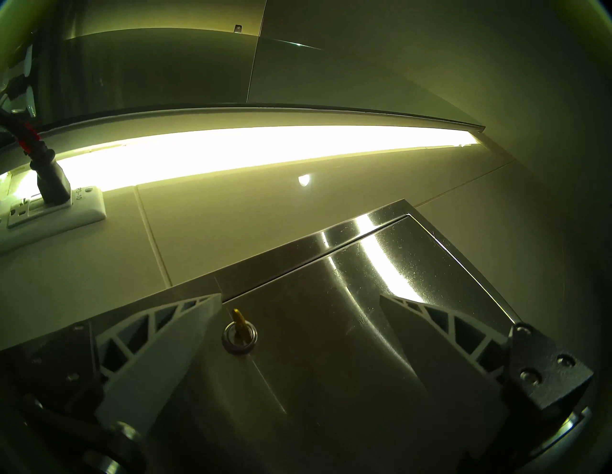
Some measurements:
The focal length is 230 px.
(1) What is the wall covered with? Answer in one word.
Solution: Tiles
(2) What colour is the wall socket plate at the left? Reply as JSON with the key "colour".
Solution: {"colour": "white"}
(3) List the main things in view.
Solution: Metal panel, key in a lock, wall socket, plug, bright light, gripper fingers
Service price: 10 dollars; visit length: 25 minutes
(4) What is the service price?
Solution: 10 dollars
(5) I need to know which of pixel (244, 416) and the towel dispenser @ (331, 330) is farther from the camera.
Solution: the towel dispenser @ (331, 330)
